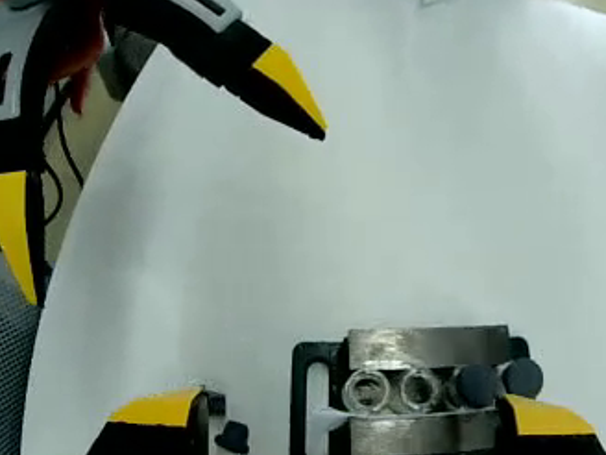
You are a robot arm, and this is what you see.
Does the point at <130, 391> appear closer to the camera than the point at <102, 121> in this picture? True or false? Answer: True.
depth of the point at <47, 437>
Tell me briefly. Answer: From the viewpoint of this photo, the point at <47, 437> is 18.3 centimeters away.
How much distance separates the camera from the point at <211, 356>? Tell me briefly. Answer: The point at <211, 356> sits 21.1 centimeters from the camera.
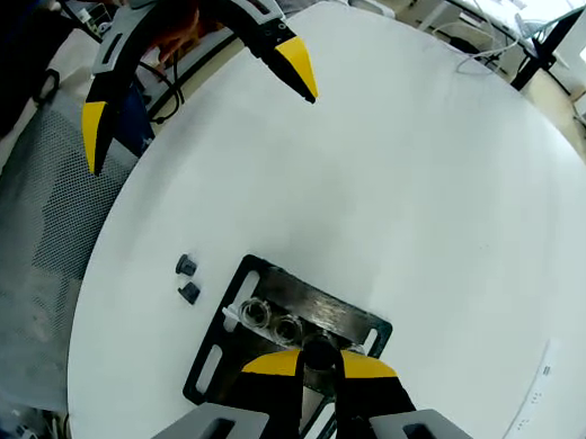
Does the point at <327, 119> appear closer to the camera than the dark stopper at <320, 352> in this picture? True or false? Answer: False.
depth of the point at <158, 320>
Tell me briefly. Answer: From the viewpoint of this photo, the point at <158, 320> is 18.5 centimeters away.
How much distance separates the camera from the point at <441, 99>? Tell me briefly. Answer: The point at <441, 99> sits 24.9 centimeters from the camera.
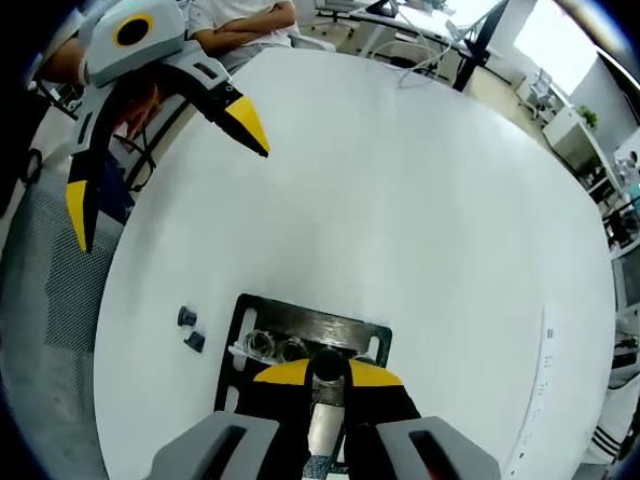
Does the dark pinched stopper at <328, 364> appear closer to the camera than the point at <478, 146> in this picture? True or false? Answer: True.
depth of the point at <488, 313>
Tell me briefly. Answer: From the viewpoint of this photo, the point at <488, 313> is 19.5 centimeters away.
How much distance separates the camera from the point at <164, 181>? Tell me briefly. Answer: The point at <164, 181> sits 23.0 centimeters from the camera.
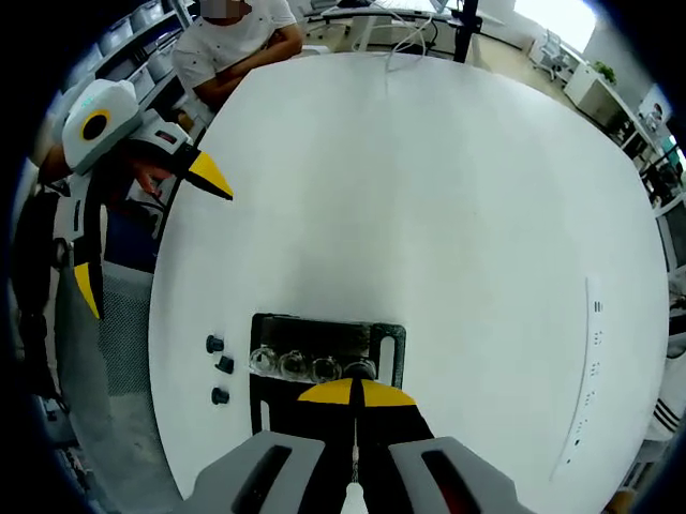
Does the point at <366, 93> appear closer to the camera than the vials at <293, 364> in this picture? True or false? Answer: False.
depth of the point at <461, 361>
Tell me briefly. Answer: From the viewpoint of this photo, the point at <461, 361> is 17.6 centimeters away.
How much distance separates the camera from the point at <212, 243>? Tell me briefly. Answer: The point at <212, 243> sits 22.1 centimeters from the camera.
